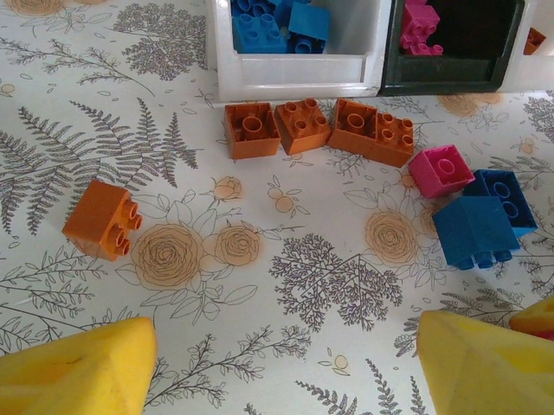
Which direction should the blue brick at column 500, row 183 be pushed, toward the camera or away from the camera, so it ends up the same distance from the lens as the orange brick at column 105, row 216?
toward the camera
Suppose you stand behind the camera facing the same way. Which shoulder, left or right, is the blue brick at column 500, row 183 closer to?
right
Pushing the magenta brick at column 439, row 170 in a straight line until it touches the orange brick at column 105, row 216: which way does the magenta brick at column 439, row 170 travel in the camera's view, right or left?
left
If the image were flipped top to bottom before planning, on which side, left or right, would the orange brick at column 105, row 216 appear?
left
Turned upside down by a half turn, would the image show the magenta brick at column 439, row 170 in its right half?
no
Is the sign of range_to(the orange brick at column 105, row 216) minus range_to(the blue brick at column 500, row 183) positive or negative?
negative
